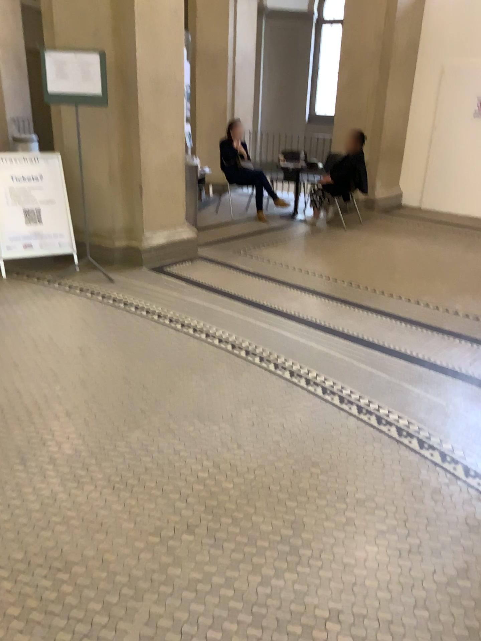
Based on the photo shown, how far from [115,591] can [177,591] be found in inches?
8.1

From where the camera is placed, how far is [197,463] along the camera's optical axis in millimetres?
2395

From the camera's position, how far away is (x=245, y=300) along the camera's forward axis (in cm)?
432

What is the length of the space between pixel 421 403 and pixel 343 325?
3.60ft

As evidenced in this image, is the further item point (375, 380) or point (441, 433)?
point (375, 380)

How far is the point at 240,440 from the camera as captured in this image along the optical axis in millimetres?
2568

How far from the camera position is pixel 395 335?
377 cm

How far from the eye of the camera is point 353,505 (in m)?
2.18

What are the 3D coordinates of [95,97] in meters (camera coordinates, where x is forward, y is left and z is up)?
(4.21, 1.15, 1.74)

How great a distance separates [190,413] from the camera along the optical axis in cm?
277

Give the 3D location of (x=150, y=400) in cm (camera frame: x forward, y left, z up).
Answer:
(285, 49, -44)

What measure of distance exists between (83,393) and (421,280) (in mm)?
3207

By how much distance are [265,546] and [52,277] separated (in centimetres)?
342

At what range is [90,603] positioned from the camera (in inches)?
67.7

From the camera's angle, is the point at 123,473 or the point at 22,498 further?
the point at 123,473

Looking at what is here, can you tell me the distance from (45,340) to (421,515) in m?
2.51

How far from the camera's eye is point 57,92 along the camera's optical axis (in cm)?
418

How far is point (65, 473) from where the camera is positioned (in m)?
2.30

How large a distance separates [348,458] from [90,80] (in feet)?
11.3

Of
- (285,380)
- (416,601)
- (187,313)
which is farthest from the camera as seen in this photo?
(187,313)

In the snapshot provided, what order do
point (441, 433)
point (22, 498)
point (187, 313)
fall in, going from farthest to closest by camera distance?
point (187, 313) > point (441, 433) > point (22, 498)

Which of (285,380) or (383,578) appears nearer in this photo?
(383,578)

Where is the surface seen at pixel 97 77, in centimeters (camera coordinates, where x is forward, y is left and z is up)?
(418, 113, 189)
